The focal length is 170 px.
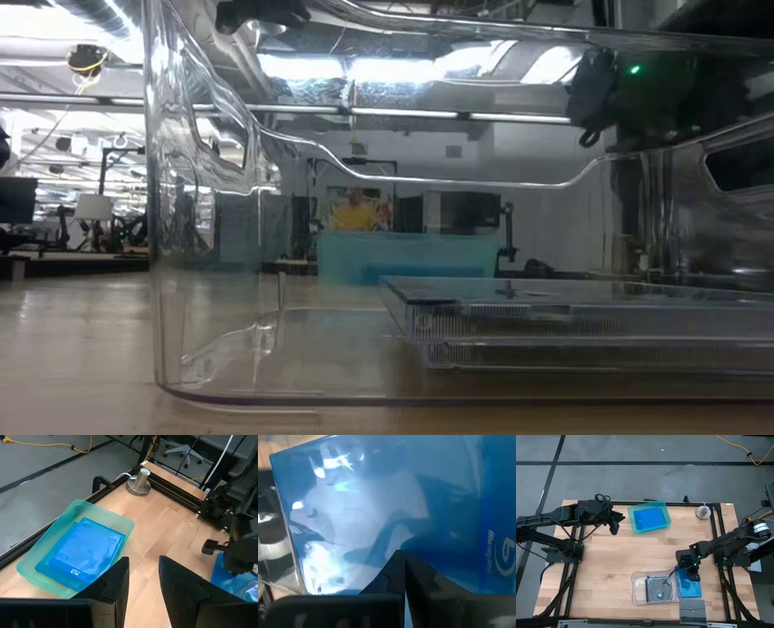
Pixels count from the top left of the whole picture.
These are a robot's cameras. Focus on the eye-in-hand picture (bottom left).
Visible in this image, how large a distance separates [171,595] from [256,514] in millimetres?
412

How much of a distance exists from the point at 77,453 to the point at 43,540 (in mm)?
2355

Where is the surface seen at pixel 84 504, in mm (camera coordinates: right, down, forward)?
(-131, -79, 502)

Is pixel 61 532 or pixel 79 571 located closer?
pixel 79 571

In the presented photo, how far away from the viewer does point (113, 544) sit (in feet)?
1.531

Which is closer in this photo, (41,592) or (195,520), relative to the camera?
(41,592)

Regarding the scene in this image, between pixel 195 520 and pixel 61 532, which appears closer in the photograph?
pixel 61 532

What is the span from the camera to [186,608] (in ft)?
0.215

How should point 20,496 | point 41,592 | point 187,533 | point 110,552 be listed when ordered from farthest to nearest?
point 20,496, point 187,533, point 110,552, point 41,592

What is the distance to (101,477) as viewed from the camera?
2.128 feet

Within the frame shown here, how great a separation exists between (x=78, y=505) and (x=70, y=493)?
1.504 meters

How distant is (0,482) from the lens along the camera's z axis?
1.726 metres

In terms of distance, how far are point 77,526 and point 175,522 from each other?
0.356 m

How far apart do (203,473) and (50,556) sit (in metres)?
2.945

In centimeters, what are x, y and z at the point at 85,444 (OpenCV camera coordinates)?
(-66.3, -132.6, 263.3)

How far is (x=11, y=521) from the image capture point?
1.477 m

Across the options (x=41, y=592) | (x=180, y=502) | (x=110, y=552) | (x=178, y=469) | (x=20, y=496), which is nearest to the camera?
(x=41, y=592)

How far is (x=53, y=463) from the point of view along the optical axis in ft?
7.060

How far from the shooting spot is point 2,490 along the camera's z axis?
1671mm

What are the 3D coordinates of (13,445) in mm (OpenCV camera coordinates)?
(-1492, -1110, 2183)

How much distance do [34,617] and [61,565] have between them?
1.288 ft

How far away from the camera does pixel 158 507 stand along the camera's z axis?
674 mm

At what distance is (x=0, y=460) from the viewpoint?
6.369ft
